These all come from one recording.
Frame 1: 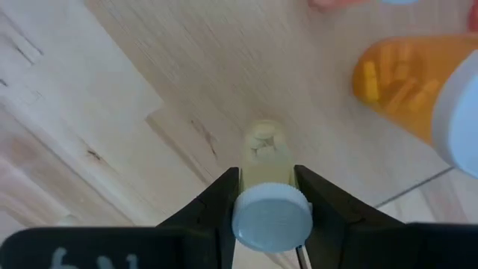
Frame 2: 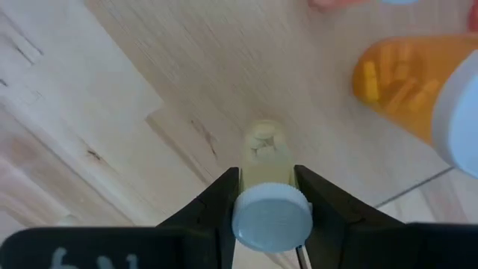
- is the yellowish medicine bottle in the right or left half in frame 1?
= right
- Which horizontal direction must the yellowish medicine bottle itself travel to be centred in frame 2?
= left
